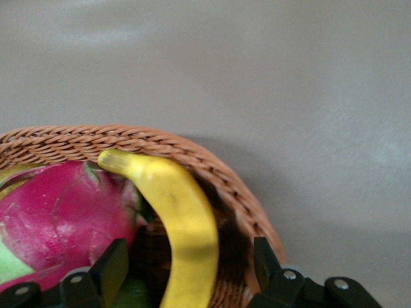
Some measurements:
According to the camera on the gripper, do we move up or down to point at the basket at [212, 176]?
up

Which way should I jog the tool to line it up with the basket at [212, 176], left or right?
right

Forward distance along the gripper's axis, fingertips to the basket at [212, 176]?
0.7 inches

